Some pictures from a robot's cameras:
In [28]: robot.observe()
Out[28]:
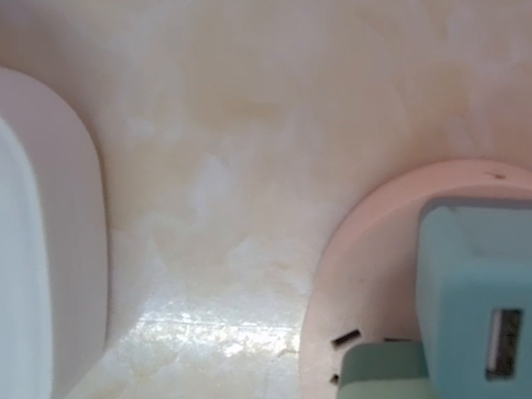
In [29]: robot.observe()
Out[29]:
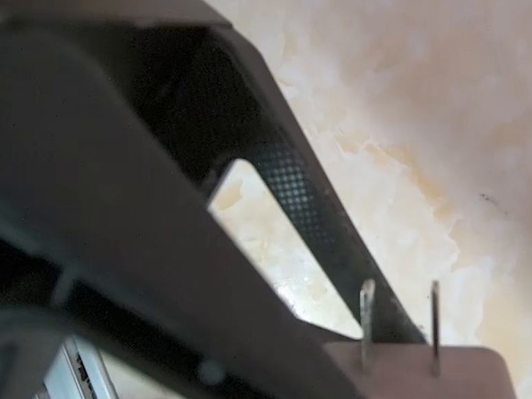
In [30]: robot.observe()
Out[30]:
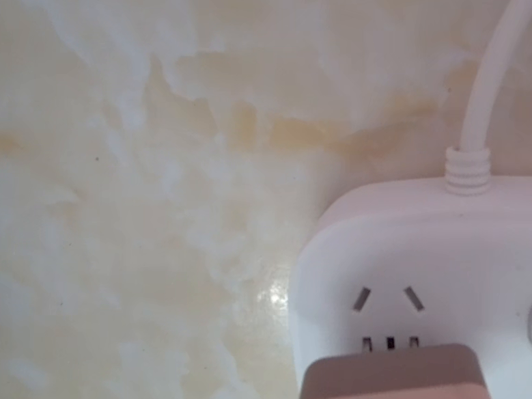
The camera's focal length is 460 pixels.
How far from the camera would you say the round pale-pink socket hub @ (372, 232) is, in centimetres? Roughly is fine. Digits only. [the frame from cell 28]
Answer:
11
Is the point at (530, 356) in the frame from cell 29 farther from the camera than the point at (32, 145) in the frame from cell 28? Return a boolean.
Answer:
True
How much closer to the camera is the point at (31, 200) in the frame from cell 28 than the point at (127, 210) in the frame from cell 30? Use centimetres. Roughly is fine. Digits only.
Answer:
3
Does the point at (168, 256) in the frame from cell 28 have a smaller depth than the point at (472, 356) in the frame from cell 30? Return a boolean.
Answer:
False
